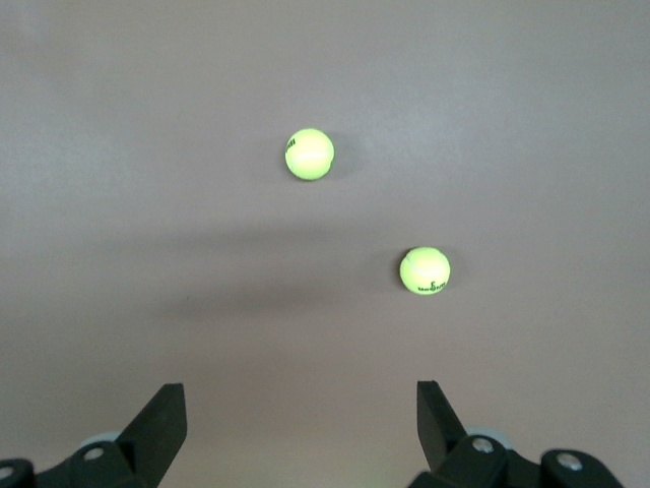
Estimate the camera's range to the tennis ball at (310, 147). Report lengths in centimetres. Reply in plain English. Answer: Estimated at 51.5 cm.
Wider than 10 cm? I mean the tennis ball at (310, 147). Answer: no
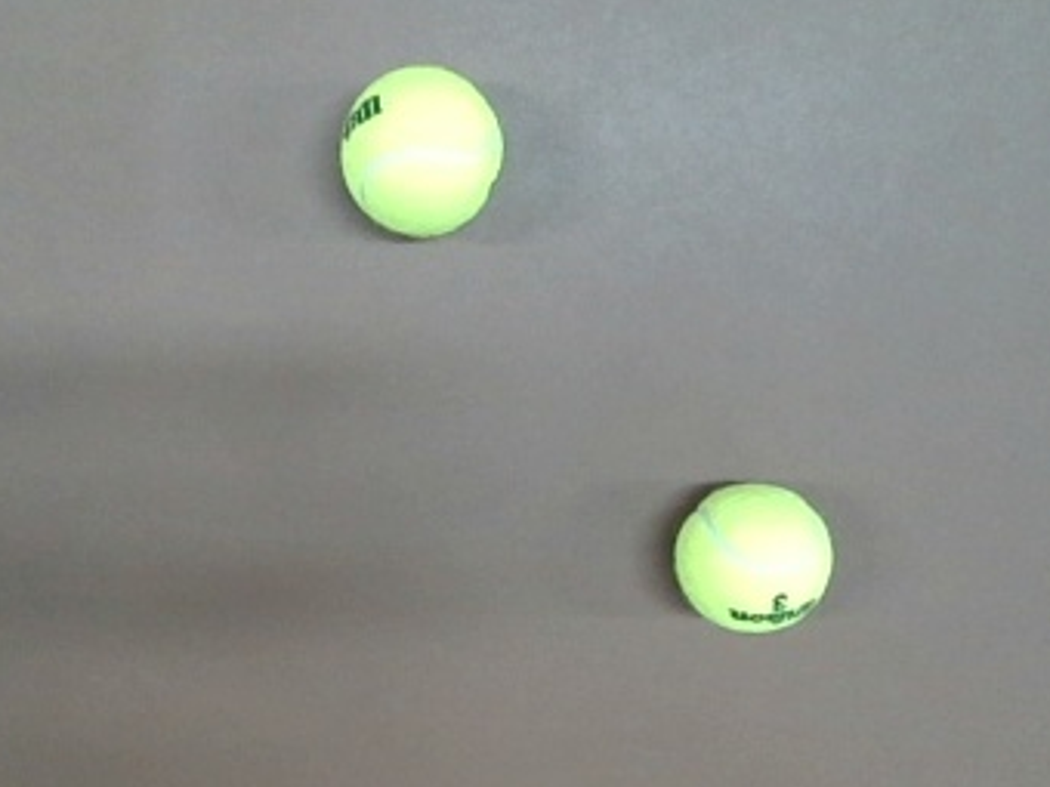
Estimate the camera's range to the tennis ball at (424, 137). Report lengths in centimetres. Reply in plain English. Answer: Estimated at 47.1 cm.
